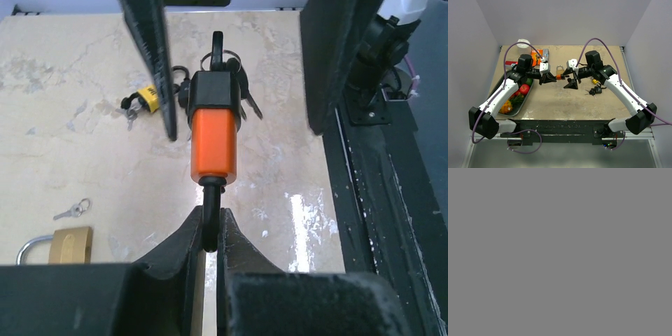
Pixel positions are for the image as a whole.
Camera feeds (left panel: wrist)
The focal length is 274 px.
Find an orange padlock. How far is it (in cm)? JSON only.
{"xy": [211, 140], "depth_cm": 10.7}
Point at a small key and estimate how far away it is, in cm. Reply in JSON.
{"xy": [73, 208], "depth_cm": 41.9}
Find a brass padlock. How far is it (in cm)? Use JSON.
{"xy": [64, 245], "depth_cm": 37.9}
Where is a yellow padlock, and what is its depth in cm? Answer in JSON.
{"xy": [144, 98], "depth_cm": 48.1}
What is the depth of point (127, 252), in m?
0.39
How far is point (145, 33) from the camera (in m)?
0.11
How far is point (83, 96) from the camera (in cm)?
52.5
